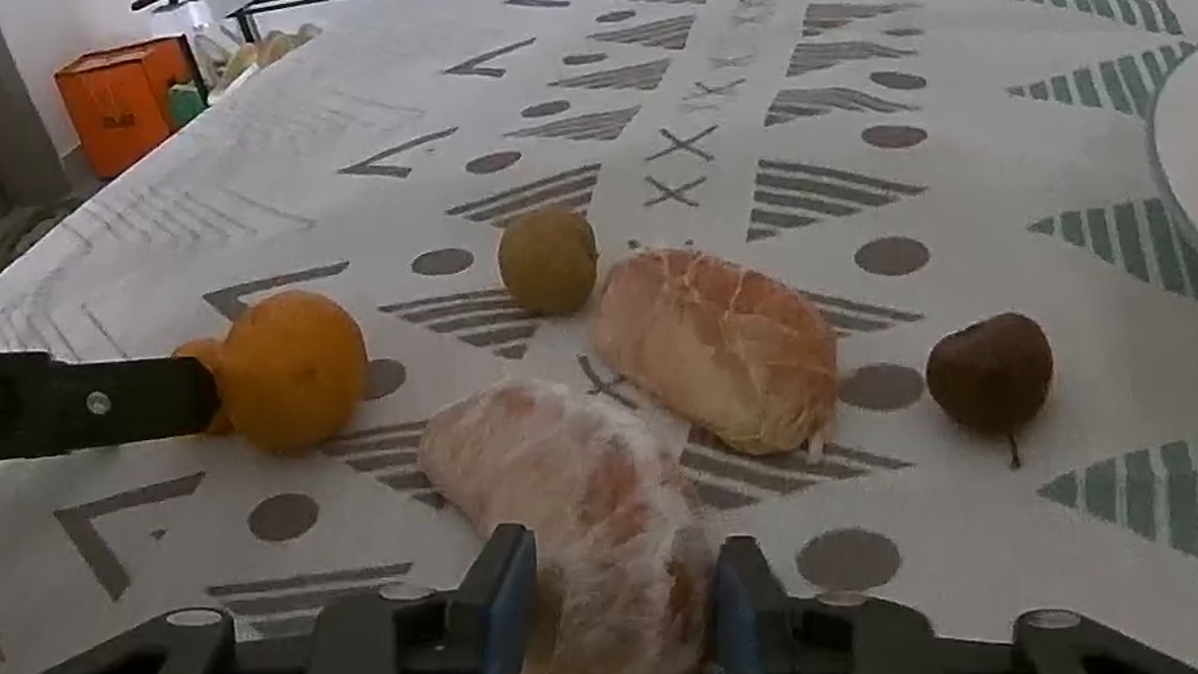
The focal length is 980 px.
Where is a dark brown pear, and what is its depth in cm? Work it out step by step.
Pixel: (989, 370)
Endpoints: (965, 430), (1014, 313)
Size in the image = √((1014 - 965)² + (430 - 313)²) = 127 px
Real size ≈ 2.5 cm
Depth = focal length · real size / size in the image = 980 · 2.5 / 127 = 19.3 cm
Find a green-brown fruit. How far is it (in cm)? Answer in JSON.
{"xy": [549, 263], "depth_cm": 24.1}
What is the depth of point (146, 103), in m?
2.14
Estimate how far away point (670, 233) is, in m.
0.27
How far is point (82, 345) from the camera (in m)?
0.28
